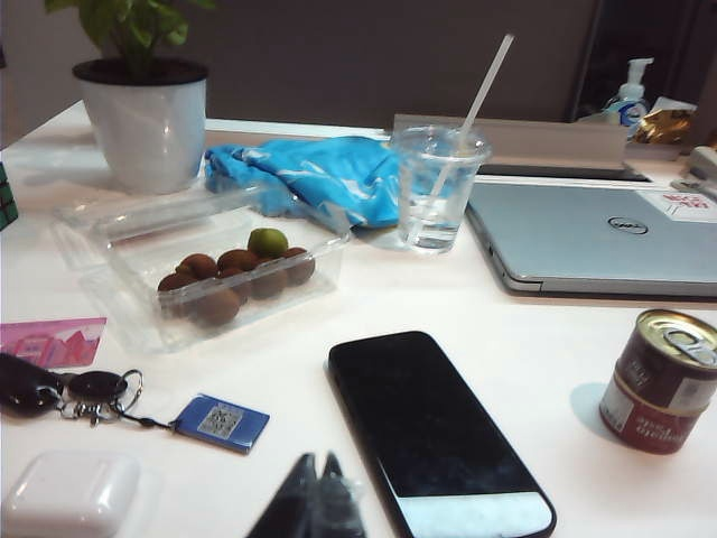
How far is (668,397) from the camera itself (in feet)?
0.95

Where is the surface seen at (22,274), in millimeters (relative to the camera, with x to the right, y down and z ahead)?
(-286, 3, 423)

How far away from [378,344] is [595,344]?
0.18 metres

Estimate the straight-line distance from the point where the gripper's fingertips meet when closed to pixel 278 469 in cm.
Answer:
20.3

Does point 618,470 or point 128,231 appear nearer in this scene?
point 618,470

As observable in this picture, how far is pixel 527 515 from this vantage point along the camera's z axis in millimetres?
260

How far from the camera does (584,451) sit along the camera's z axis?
309 millimetres

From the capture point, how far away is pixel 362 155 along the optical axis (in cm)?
65.6

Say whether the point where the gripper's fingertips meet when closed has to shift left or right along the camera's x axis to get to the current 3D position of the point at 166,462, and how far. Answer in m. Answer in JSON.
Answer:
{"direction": "left", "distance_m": 0.101}

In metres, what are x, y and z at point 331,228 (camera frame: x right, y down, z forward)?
(-0.039, -0.044, 0.534)

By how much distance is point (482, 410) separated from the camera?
0.32 meters

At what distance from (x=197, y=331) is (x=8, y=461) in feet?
0.44

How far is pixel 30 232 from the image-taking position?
0.48 meters

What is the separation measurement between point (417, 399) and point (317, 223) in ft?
0.89

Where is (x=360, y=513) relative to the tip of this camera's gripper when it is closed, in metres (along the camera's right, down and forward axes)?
(0.005, 0.087, 0.167)

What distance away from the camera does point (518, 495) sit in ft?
0.88

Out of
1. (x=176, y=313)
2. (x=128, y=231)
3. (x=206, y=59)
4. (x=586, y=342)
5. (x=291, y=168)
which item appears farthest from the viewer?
(x=206, y=59)

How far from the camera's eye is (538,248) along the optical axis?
488 mm

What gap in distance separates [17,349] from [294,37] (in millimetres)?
567

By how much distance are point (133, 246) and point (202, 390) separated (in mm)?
209

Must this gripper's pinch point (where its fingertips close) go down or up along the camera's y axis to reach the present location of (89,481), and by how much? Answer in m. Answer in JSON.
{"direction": "down", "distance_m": 0.061}

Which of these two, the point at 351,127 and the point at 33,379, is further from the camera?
the point at 351,127

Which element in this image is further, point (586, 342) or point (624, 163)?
point (624, 163)

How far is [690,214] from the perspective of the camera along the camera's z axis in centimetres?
59.1

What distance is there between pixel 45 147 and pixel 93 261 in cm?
33.3

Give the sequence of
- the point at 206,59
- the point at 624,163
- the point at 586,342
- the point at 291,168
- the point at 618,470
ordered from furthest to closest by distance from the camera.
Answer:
1. the point at 624,163
2. the point at 206,59
3. the point at 291,168
4. the point at 586,342
5. the point at 618,470

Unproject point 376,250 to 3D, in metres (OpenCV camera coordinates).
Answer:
(0.009, -0.020, 0.506)
